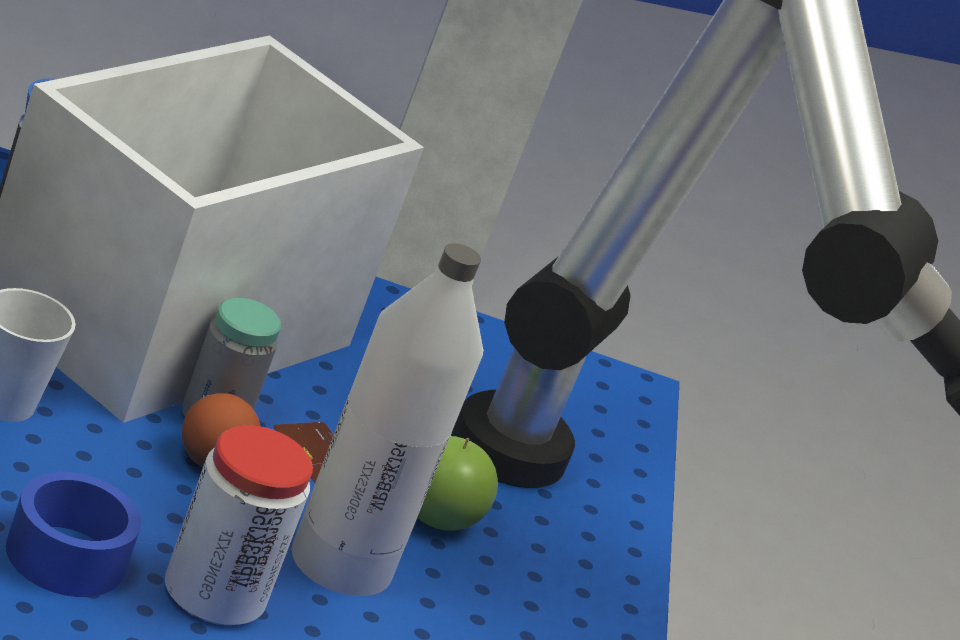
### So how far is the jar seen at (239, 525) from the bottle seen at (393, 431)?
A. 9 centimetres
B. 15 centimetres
B

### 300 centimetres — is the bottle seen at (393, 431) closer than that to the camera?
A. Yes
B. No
A

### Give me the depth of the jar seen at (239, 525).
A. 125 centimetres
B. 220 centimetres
B

